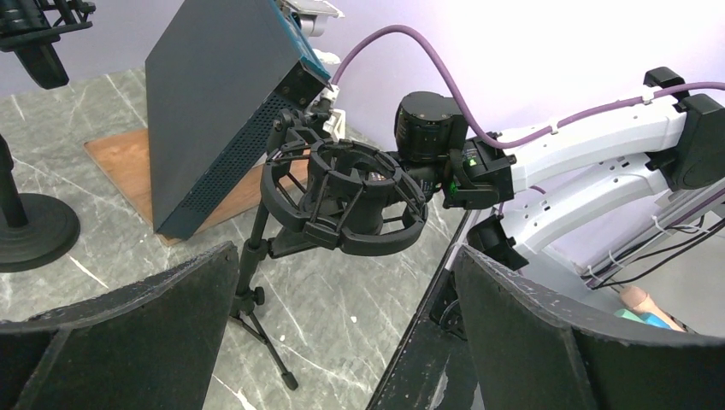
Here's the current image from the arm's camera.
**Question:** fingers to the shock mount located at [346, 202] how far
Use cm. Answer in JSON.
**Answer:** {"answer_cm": 4.2}

